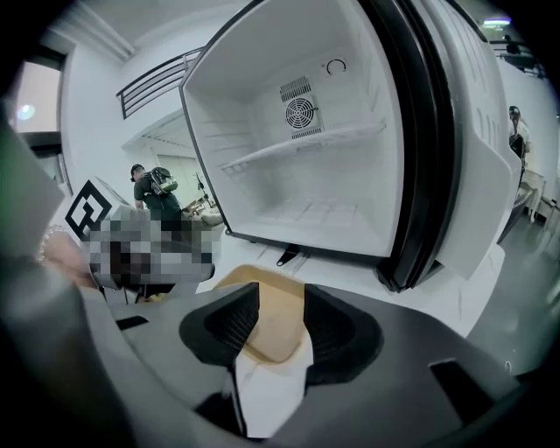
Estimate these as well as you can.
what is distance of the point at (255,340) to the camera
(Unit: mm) 158
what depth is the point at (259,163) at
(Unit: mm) 428
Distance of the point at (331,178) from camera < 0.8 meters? Yes.
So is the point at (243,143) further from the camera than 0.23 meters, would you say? Yes.
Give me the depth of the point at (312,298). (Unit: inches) 3.6
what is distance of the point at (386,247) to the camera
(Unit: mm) 160
